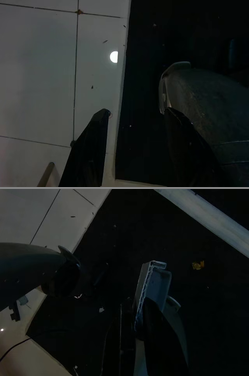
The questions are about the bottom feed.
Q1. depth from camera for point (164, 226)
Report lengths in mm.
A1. Approx. 584 millimeters

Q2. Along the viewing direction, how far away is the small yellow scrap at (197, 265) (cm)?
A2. Approx. 57.3 centimeters

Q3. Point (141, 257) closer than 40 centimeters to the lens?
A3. No

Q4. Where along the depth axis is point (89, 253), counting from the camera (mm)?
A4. Approx. 666 millimeters

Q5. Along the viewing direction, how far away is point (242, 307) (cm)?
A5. Approx. 55.7 centimeters

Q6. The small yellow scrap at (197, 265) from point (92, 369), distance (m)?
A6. Approx. 0.650 meters

